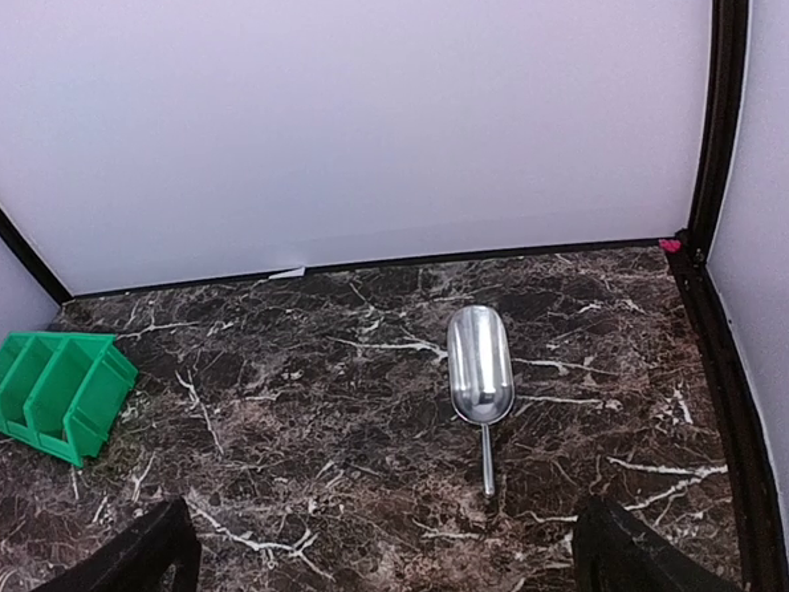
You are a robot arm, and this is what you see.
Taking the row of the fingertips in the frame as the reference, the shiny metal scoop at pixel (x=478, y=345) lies above it.
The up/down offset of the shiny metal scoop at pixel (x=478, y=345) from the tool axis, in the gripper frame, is 13.0 cm down.
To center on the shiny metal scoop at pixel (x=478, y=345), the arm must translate right.
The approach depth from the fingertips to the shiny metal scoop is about 28.9 cm.
